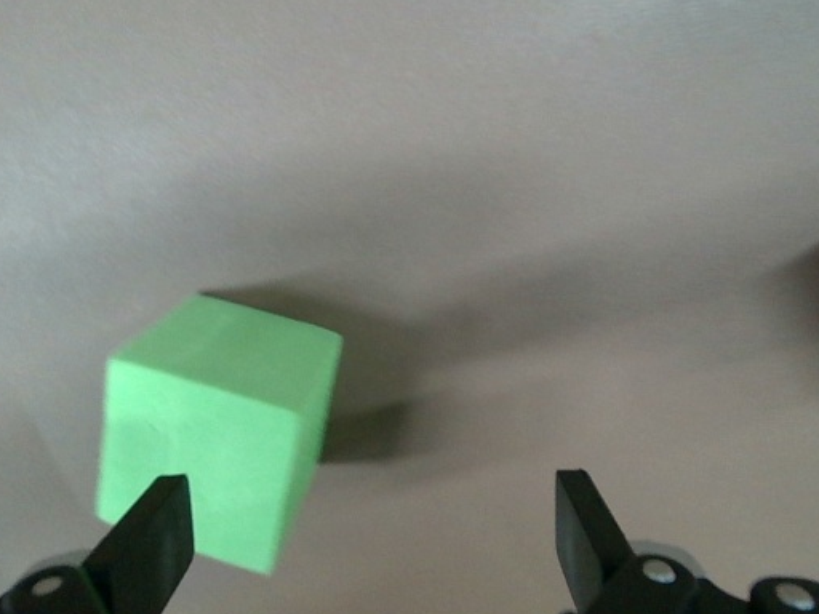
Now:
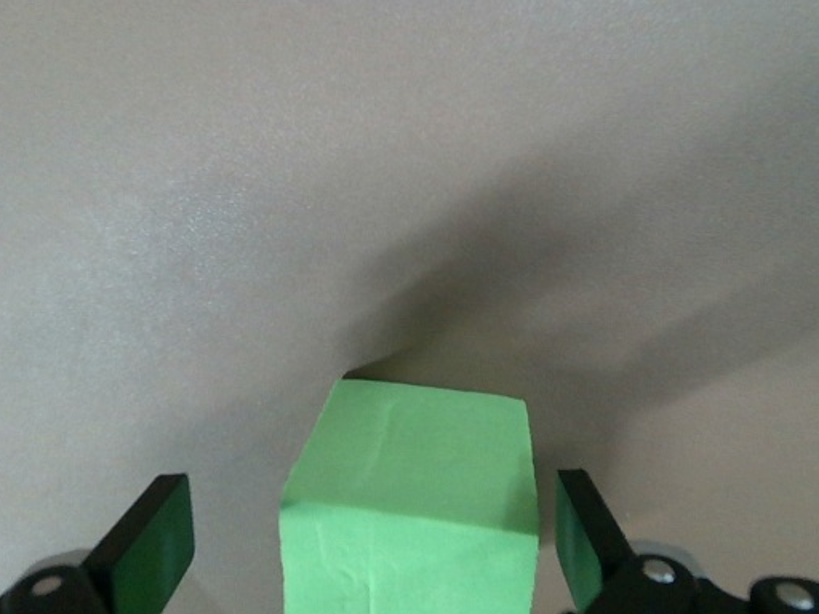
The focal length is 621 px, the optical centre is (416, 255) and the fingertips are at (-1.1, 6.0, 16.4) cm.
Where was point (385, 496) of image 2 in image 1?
[193, 373]
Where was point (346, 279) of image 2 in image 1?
[231, 222]
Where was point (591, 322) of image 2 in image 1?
[420, 289]
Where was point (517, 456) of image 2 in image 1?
[317, 368]
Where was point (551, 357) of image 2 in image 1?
[377, 310]
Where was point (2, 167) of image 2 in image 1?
out of view
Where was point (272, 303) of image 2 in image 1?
[166, 227]
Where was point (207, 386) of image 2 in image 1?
[96, 282]
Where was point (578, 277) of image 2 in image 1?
[424, 254]
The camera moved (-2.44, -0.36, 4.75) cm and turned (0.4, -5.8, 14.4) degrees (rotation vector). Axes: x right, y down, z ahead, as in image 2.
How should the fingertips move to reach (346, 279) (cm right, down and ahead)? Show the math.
Match in image 1: (231, 222)
Lens distortion: small
Corrected for the turn = (231, 222) rotated by (-0.4, 5.8, -14.4) degrees = (295, 265)
Shift in x = 295 − 346 = -51 px
Pixels from centre = 295 − 416 = -121 px
Depth = (focal length × move right − pixels from centre × move ahead) / shift = (621 × (-2.44) − (-121) × 4.75) / (-51) = (-1515.24 − (-574.75)) / (-51) = -940.49 / (-51) = 18.4 cm
Right of the camera = (x − centre x) × depth / focal length = (346 − 416) × 18.4 / 621 = -2.1 cm
Down from the camera = (y − centre y) × depth / focal length = (279 − 255) × 18.4 / 621 = 0.7 cm
Offset = (right, down, depth) − fingertips = (-2.1, 0.7, 18.4) − (-1.1, 6.0, 16.4) = (-1.0, -5.3, 2.0) cm
Between the fingers? no
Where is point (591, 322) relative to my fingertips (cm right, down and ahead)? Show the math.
Match in image 1: (420, 289)
Lens distortion: small
Corrected for the turn = (420, 289) rotated by (-0.4, 5.8, -14.4) degrees = (491, 284)
Shift in x = 491 − 591 = -100 px
Pixels from centre = 491 − 416 = 75 px
Depth = (focal length × move right − pixels from centre × move ahead) / shift = (621 × (-2.44) − 75 × 4.75) / (-100) = (-1515.24 − 356.25) / (-100) = -1871.49 / (-100) = 18.7 cm
Right of the camera = (x − centre x) × depth / focal length = (591 − 416) × 18.7 / 621 = 5.3 cm
Down from the camera = (y − centre y) × depth / focal length = (322 − 255) × 18.7 / 621 = 2.0 cm
Offset = (right, down, depth) − fingertips = (5.3, 2.0, 18.7) − (-1.1, 6.0, 16.4) = (6.4, -4.0, 2.3) cm
Between the fingers? no
